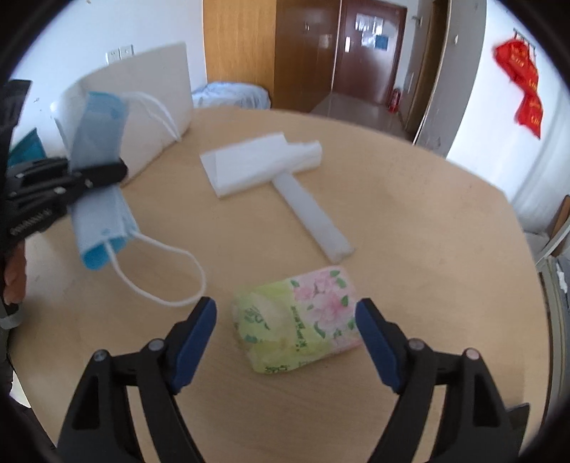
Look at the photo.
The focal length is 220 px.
Of the floral tissue pack and the round wooden table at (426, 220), which one is farther from the camera? round wooden table
Find the true width of the white strip. (in centimeters) Roughly is fine. Leave out the unit. 2
What depth does the camera see the white strip at? (in centimeters) Roughly is fine. Leave out the unit. 18
